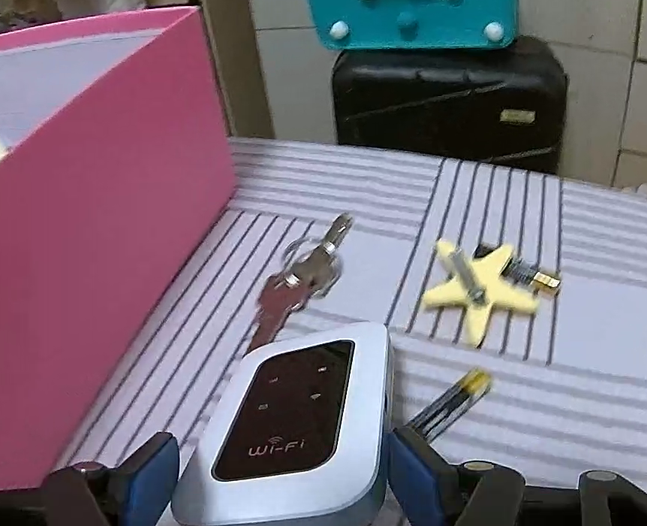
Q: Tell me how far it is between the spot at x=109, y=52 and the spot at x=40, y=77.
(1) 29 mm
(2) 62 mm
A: (2) 62 mm
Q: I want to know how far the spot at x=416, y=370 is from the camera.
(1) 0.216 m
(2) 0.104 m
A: (1) 0.216 m
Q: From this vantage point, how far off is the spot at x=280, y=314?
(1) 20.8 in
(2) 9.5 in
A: (2) 9.5 in
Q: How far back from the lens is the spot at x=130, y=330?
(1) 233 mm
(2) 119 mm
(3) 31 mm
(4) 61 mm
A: (1) 233 mm
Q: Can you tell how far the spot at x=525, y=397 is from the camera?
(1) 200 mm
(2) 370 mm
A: (1) 200 mm
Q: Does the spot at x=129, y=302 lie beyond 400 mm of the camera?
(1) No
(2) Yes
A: (1) No
